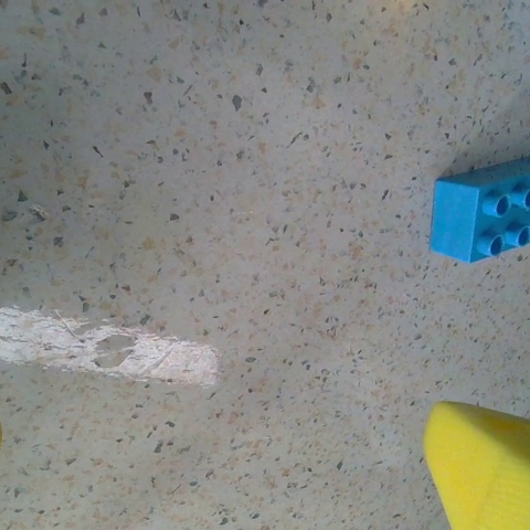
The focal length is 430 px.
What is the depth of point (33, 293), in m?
0.124
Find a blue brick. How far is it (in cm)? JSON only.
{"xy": [497, 209], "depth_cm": 16.4}
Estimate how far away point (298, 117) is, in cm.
14.1
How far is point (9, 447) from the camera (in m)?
0.137
